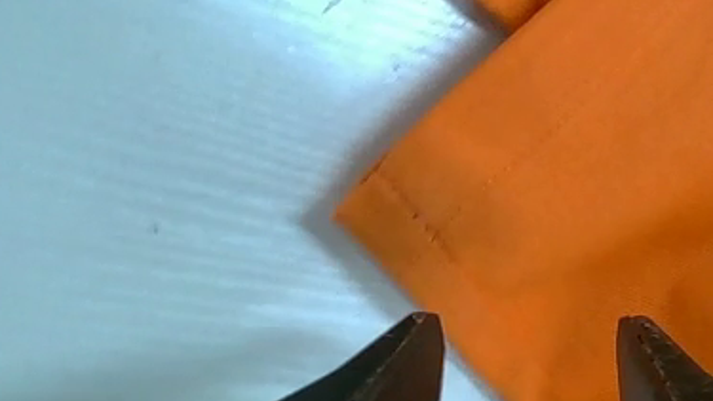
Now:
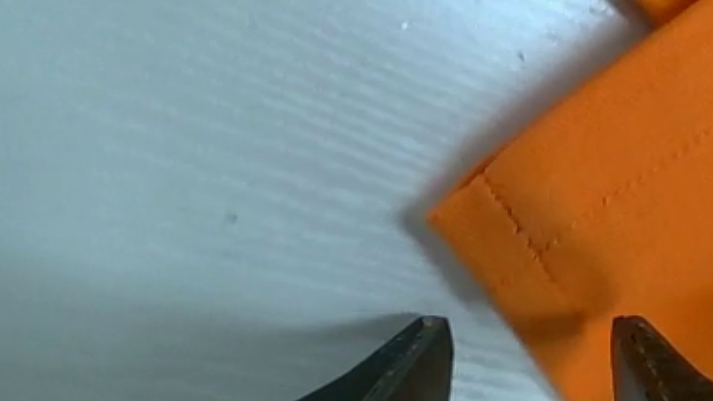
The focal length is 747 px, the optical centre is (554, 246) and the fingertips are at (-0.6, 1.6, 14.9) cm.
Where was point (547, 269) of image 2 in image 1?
[445, 250]
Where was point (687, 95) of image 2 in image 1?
[543, 89]
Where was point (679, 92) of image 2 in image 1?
[536, 86]
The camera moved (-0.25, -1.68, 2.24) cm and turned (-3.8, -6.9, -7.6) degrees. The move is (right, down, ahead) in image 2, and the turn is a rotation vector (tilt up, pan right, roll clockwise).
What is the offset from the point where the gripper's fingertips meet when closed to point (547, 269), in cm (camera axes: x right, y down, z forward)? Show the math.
In image 1: (445, 250)
Lens distortion: small
Without the rotation = (445, 250) rotated by (3.8, 6.9, 7.6) degrees = (539, 192)
Parallax in y = 192 - 269 = -77 px
Pixels from centre = 192 - 246 = -54 px
Depth = (focal length × move down - pixels from centre × move ahead) / parallax = (747 × (-1.68) - (-54) × 2.24) / (-77) = (-1254.96 - (-120.96)) / (-77) = -1134 / (-77) = 14.7 cm
Right of the camera = (x - centre x) × depth / focal length = (547 - 554) × 14.7 / 747 = -0.1 cm
Down from the camera = (y - centre y) × depth / focal length = (269 - 246) × 14.7 / 747 = 0.5 cm
Offset = (right, down, depth) - fingertips = (-0.1, 0.5, 14.7) - (-0.6, 1.6, 14.9) = (0.5, -1.1, -0.2) cm
Is that point where the fingertips would close? maybe
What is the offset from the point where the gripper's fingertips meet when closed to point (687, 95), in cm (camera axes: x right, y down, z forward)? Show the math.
In image 1: (543, 89)
Lens distortion: small
Without the rotation = (543, 89) rotated by (3.8, 6.9, 7.6) degrees = (658, 41)
Parallax in y = 41 - 95 = -54 px
Pixels from centre = 41 - 246 = -205 px
Depth = (focal length × move down - pixels from centre × move ahead) / parallax = (747 × (-1.68) - (-205) × 2.24) / (-54) = (-1254.96 - (-459.2)) / (-54) = -795.76 / (-54) = 14.7 cm
Right of the camera = (x - centre x) × depth / focal length = (687 - 554) × 14.7 / 747 = 2.6 cm
Down from the camera = (y - centre y) × depth / focal length = (95 - 246) × 14.7 / 747 = -3.0 cm
Offset = (right, down, depth) - fingertips = (2.6, -3.0, 14.7) - (-0.6, 1.6, 14.9) = (3.2, -4.6, -0.2) cm
Is that point where the fingertips would close? no
